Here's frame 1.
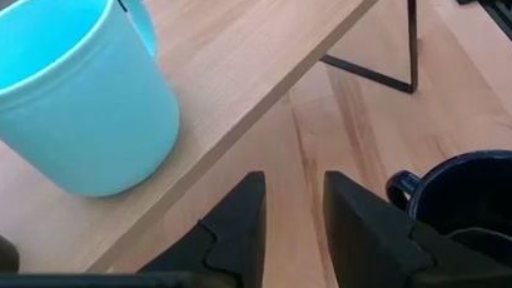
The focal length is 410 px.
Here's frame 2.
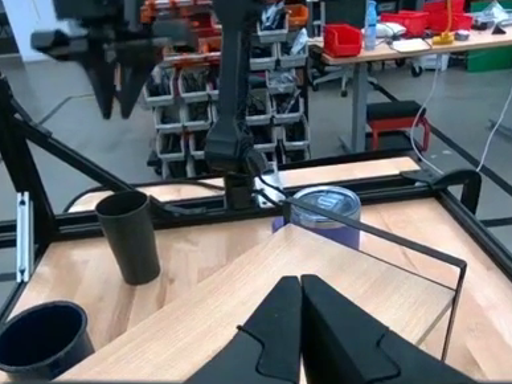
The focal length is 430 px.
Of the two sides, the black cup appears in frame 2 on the left.
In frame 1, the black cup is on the right.
